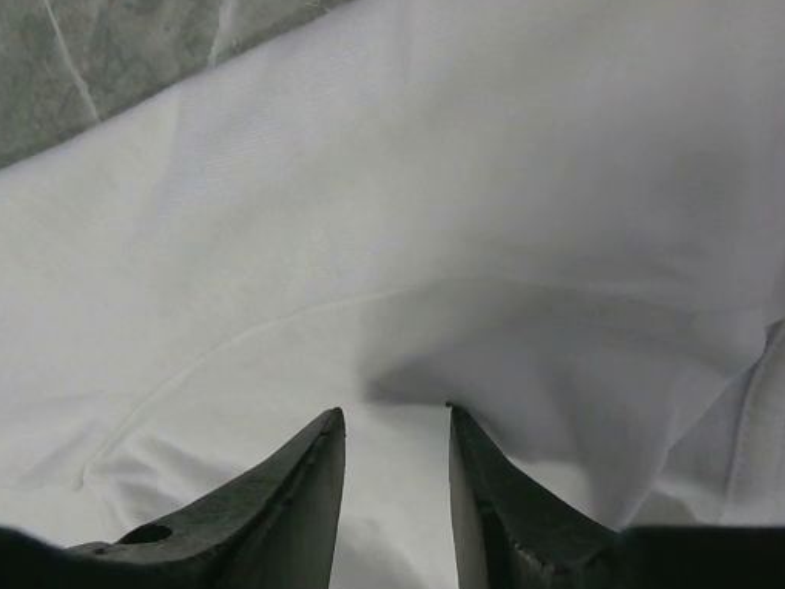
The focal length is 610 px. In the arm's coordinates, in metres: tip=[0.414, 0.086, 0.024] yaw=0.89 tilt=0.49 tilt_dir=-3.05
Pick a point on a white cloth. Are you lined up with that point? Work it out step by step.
White cloth: pixel (535, 205)
Going straight down, the gripper lands at: (401, 415)
Gap right in the picture ≈ 0.029 m
Gap up in the picture ≈ 0.058 m
Picture right, in the arm's axes = (cos(yaw), sin(yaw)) = (cos(0.89), sin(0.89)) = (0.629, 0.777)
Picture up, in the arm's axes = (-sin(yaw), cos(yaw)) = (-0.777, 0.629)
Move = gap right × picture right + gap up × picture up = 0.029 × (0.629, 0.777) + 0.058 × (-0.777, 0.629) = (-0.027, 0.059) m
New position = tip + move = (0.414, 0.086) + (-0.027, 0.059) = (0.387, 0.145) m
Distance to move = √((-0.027)² + 0.059²) = 0.065 m
Lined up (within 0.02 m)? 0.065 ≥ 0.02, so no
